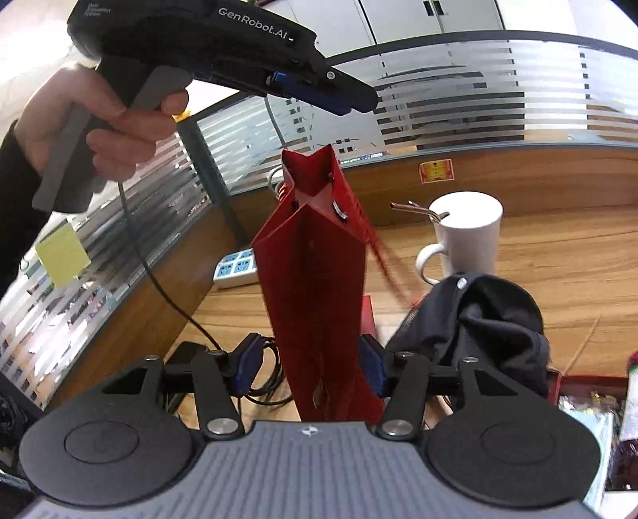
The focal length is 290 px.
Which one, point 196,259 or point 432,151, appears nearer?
point 432,151

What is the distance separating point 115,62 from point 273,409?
0.387 m

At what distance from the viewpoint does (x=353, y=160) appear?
1.765 feet

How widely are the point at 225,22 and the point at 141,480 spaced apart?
0.157m

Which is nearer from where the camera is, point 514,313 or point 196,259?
point 514,313

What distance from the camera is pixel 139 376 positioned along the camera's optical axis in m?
0.078

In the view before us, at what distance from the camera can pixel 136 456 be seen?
0.043 m

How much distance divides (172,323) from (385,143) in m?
0.518

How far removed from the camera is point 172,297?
20.93 inches

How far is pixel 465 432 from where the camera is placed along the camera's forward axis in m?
0.051

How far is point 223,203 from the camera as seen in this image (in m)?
0.648

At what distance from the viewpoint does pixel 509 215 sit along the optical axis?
1.581 ft

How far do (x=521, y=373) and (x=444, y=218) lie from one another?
19.6 cm

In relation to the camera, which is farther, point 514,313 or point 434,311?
point 434,311

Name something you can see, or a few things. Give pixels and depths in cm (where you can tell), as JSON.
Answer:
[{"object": "white mug", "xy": [465, 236], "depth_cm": 29.6}, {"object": "tall red paper gift bag", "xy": [315, 272]}, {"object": "power strip", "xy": [235, 268], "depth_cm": 60.4}, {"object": "wooden desk", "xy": [578, 260]}]

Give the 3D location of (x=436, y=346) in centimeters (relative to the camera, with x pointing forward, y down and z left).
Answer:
(27.0, 7.2, -12.9)

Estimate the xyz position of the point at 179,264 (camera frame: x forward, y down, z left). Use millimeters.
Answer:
(550, -18, 245)

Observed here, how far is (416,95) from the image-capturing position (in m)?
0.417
